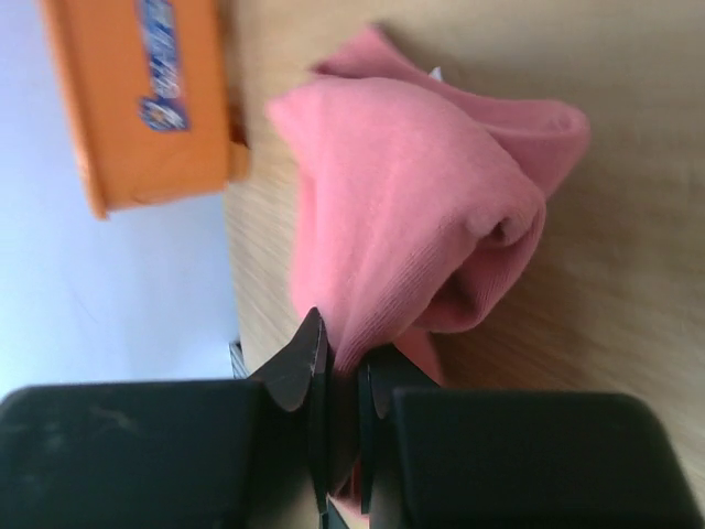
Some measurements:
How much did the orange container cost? I can't tell from the photo.
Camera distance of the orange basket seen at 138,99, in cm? I'd say 41.4 cm.
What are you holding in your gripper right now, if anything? I'm holding a piece of soft pink fabric between my fingers.
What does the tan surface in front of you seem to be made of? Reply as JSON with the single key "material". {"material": "wood"}
